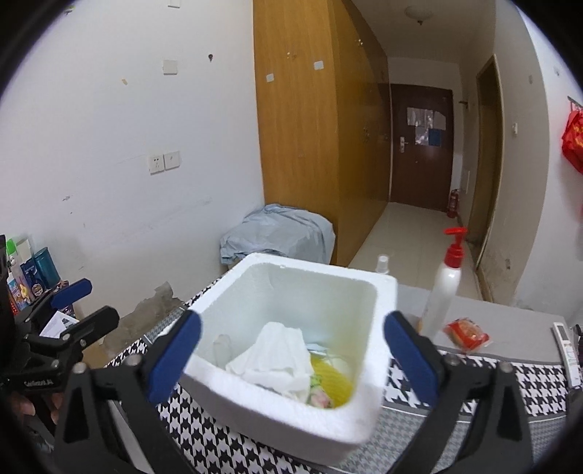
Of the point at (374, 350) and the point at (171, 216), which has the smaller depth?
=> point at (374, 350)
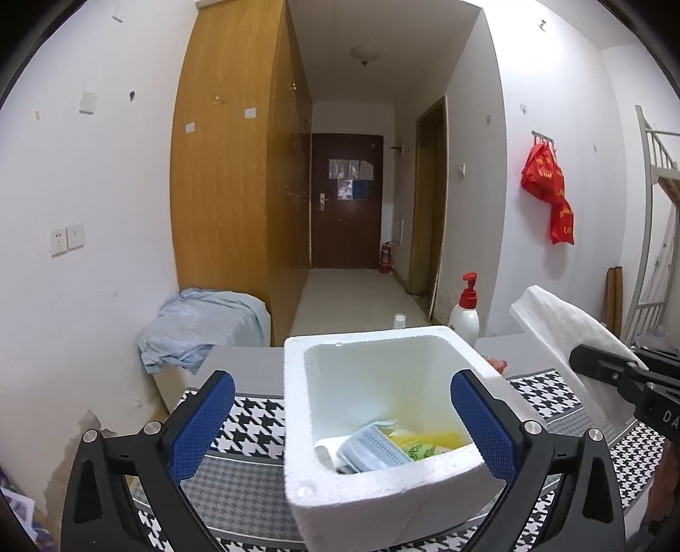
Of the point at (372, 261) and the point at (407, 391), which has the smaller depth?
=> point at (407, 391)
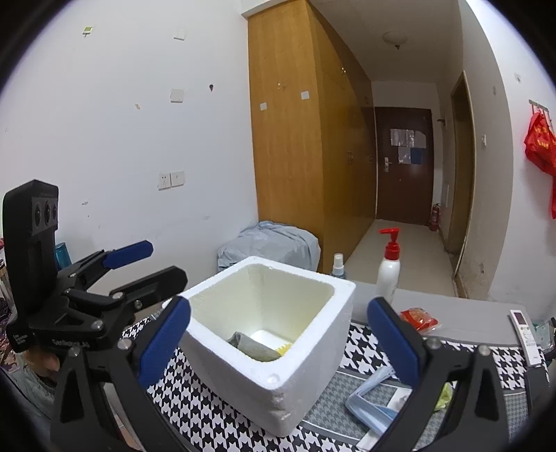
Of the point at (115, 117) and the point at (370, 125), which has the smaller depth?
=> point at (115, 117)
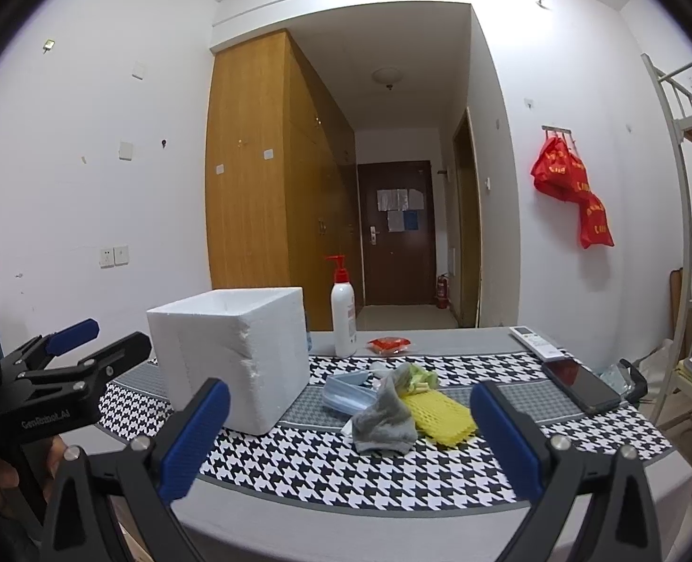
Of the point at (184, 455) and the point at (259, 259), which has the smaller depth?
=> point at (184, 455)
